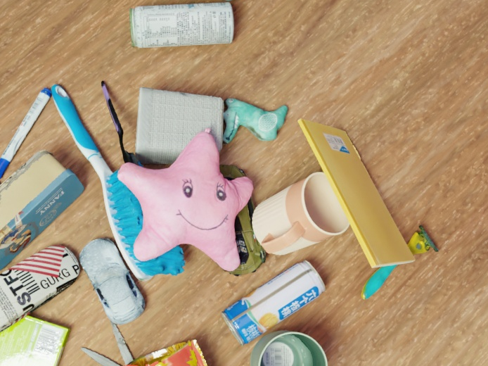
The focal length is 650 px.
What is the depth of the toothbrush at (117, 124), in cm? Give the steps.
Opposite edges: (101, 81), (136, 164)
Physical span across the line of sight: about 12.2 cm
Apparent span = sqrt((136 - 101)^2 + (164 - 81)^2) = 90 px
Depth = focal length * physical span / apparent span = 650 * 12.2 / 90 = 88.1 cm
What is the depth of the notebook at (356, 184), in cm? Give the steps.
Opposite edges: (317, 122), (394, 265)
Physical span across the line of sight: about 21.0 cm
Apparent span = sqrt((394 - 317)^2 + (265 - 122)^2) = 162 px
Depth = focal length * physical span / apparent span = 650 * 21.0 / 162 = 84.3 cm
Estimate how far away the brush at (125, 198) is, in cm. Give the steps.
Opposite edges: (50, 89), (182, 271)
Physical span across the line of sight: about 30.5 cm
Apparent span = sqrt((182 - 50)^2 + (271 - 89)^2) = 225 px
Depth = focal length * physical span / apparent span = 650 * 30.5 / 225 = 88.1 cm
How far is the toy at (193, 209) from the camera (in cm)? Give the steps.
Opposite edges: (208, 129), (209, 257)
Physical span across the line of sight: about 16.1 cm
Apparent span = sqrt((209 - 208)^2 + (257 - 129)^2) = 128 px
Depth = focal length * physical span / apparent span = 650 * 16.1 / 128 = 81.8 cm
